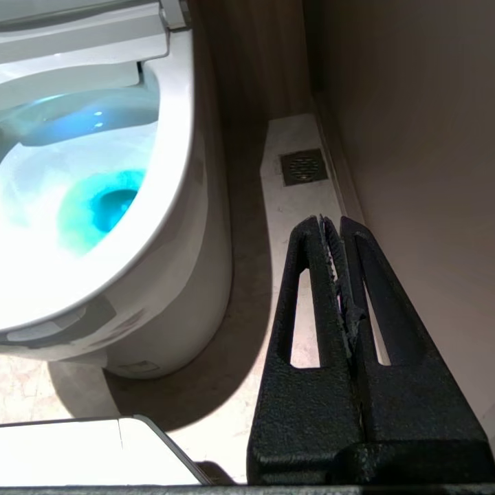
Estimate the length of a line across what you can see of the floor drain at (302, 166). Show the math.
Real size ≈ 9.8 cm
Endpoints: (282, 171), (323, 163)
Size in pixels = √((323 - 282)² + (171 - 163)²) = 42 px
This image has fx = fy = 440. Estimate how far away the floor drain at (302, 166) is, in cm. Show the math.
Distance = focal length × real size / size in pixels = 440 × 9.8 / 42 = 102.7 cm
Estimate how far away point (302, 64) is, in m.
1.047
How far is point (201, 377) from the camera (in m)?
0.768
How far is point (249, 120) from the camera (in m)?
1.154
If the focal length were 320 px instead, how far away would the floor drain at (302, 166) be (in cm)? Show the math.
Distance = focal length × real size / size in pixels = 320 × 9.8 / 42 = 74.7 cm
